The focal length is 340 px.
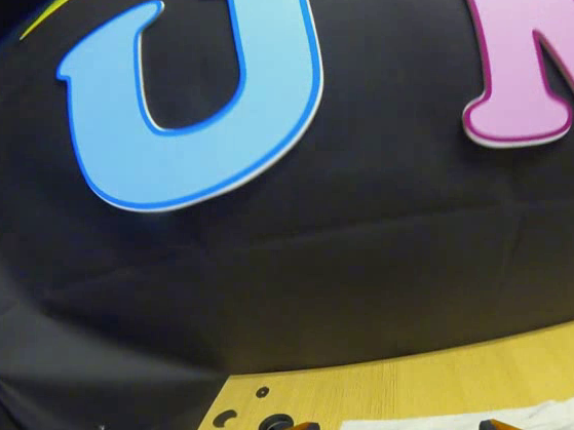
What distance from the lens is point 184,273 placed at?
14.97 inches

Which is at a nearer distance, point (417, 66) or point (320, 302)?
point (417, 66)

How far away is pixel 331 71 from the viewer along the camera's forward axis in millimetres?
267

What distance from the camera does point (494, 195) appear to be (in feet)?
0.90

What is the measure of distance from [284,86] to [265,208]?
133 mm

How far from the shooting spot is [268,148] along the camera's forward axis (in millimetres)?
299

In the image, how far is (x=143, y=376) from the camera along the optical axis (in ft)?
1.51

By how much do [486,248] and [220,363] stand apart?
426 millimetres

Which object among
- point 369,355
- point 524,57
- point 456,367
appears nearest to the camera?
point 524,57

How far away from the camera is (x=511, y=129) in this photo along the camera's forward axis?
24.3 cm

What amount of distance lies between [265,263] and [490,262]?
0.25 m

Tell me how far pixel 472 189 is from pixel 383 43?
0.587 feet

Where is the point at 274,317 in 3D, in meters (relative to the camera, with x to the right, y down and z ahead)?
(-0.020, 0.143, 0.395)

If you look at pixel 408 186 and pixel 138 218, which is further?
pixel 138 218

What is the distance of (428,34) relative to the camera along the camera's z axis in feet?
0.77

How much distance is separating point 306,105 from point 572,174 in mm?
273

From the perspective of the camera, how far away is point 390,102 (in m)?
0.27

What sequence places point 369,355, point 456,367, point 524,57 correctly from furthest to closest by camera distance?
point 369,355 > point 456,367 > point 524,57

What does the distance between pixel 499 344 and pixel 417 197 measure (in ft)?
0.92

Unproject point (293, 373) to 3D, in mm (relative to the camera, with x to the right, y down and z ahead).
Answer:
(-4, 270, 454)

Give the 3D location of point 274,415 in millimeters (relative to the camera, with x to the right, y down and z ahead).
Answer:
(-37, 297, 371)

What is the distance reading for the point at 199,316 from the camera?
1.352 feet

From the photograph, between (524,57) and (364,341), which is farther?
(364,341)
